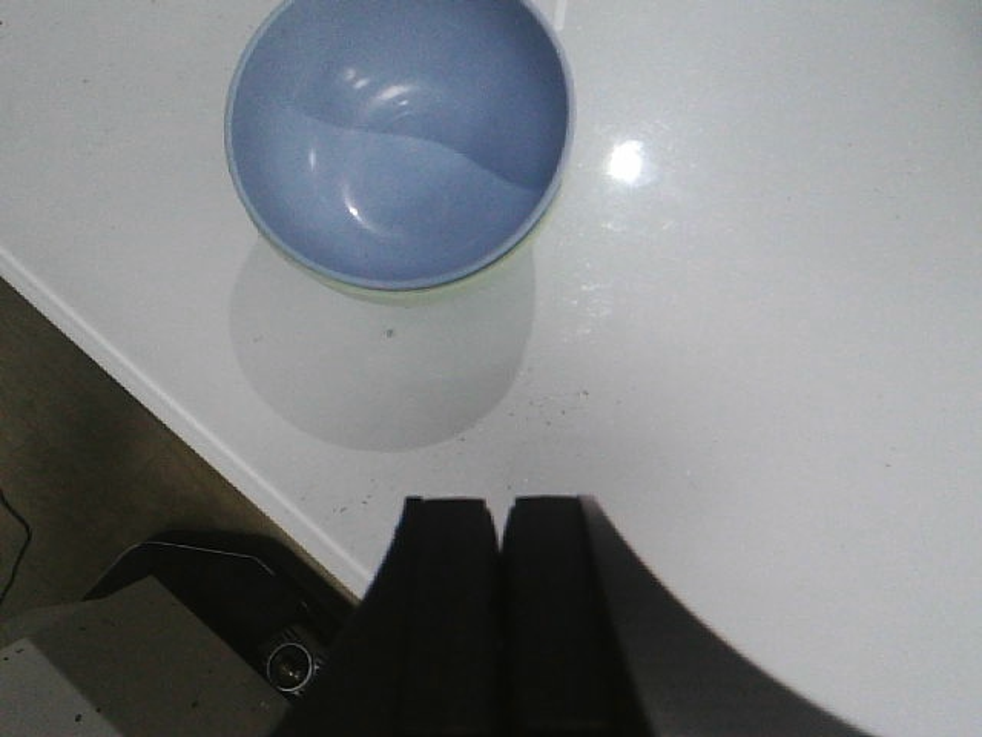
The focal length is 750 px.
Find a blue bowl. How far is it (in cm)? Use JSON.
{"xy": [396, 129], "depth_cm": 35.3}
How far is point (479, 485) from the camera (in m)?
0.32
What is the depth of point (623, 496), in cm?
31.7
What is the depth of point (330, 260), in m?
0.31
